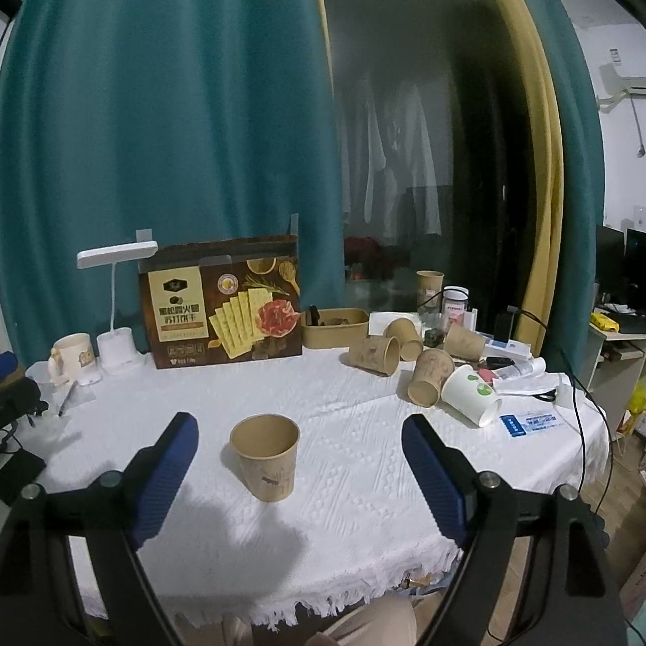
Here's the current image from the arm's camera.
(1) Pulling the cracker box at (222, 301) to centre it in the picture: is the trailing edge its right or left side?
Solution: Left.
(2) At the same distance, could all of the cracker box at (222, 301) be captured in a frame sized to just contain the brown tray at (319, 337)?
Solution: No.
